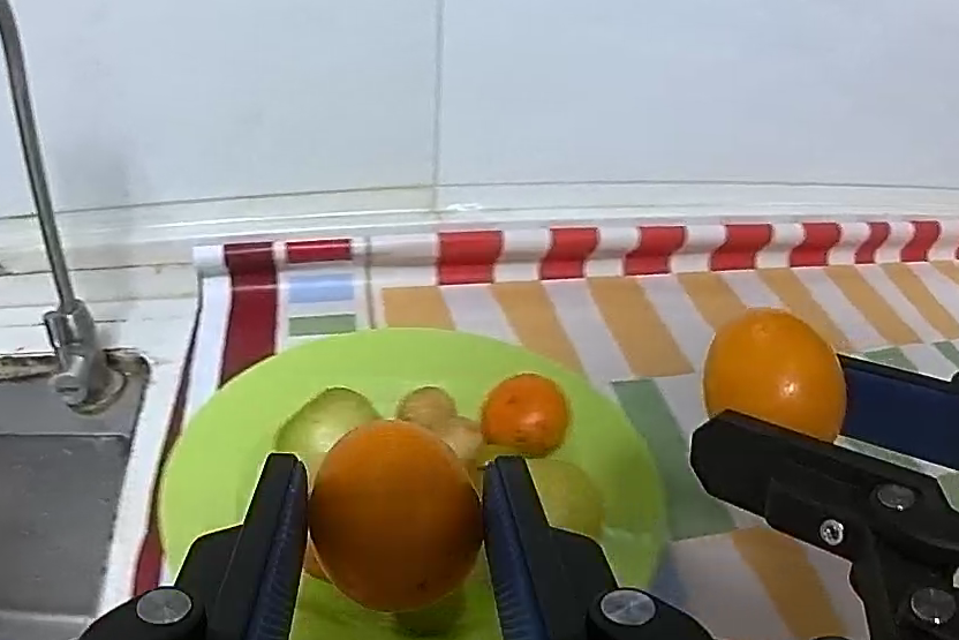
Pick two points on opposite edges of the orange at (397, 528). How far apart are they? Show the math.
Physical span ≈ 3.5 cm
Edges: (357, 427), (428, 605)
Span in the image = √((428 - 357)² + (605 - 427)²) = 192 px
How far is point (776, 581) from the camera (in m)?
0.266
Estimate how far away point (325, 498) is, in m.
0.120
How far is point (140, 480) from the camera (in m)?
0.329
